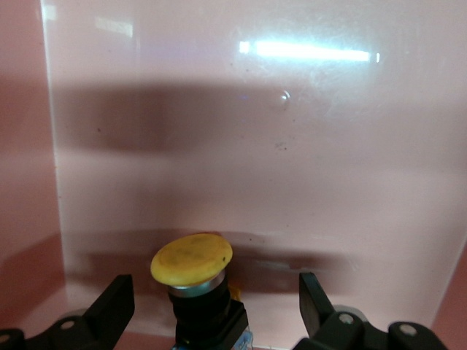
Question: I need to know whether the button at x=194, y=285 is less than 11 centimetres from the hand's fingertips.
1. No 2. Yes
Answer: 2

